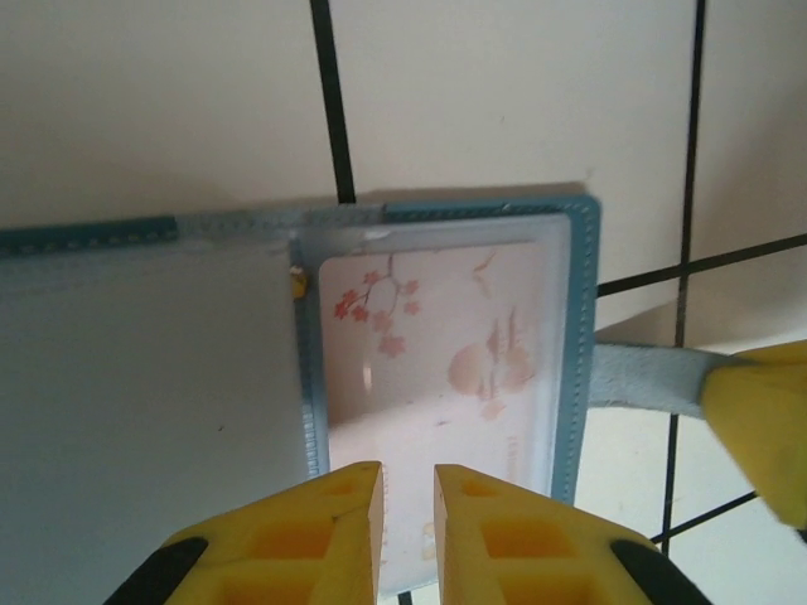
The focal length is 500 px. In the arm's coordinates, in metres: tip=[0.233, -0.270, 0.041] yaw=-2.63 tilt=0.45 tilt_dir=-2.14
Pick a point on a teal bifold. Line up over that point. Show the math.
Teal bifold: pixel (151, 380)
Where the gripper would land: (368, 430)
Error right in the picture ≈ -0.044 m
Error up in the picture ≈ 0.016 m
Picture right, in the arm's axes = (cos(yaw), sin(yaw)) = (cos(-2.63), sin(-2.63)) = (-0.872, -0.490)
Picture up, in the arm's axes = (-sin(yaw), cos(yaw)) = (0.490, -0.872)
Move = error right × picture right + error up × picture up = -0.044 × (-0.872, -0.490) + 0.016 × (0.490, -0.872) = (0.046, 0.008) m
Goal = tip + move = (0.233, -0.270) + (0.046, 0.008) = (0.279, -0.262) m
Distance to move = √(0.046² + 0.008²) = 0.047 m
Already lined up (within 0.02 m)? 0.047 ≥ 0.02, so no
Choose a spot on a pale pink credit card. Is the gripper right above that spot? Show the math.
Pale pink credit card: pixel (441, 353)
Where the gripper would land: (368, 430)
Error right in the picture ≈ 0.018 m
Error up in the picture ≈ 0.016 m
Picture right, in the arm's axes = (cos(yaw), sin(yaw)) = (cos(-2.63), sin(-2.63)) = (-0.872, -0.490)
Picture up, in the arm's axes = (-sin(yaw), cos(yaw)) = (0.490, -0.872)
Move = error right × picture right + error up × picture up = 0.018 × (-0.872, -0.490) + 0.016 × (0.490, -0.872) = (-0.008, -0.023) m
Goal = tip + move = (0.233, -0.270) + (-0.008, -0.023) = (0.225, -0.293) m
Distance to move = √((-0.008)² + (-0.023)²) = 0.024 m
Lined up (within 0.02 m)? 0.024 ≥ 0.02, so no
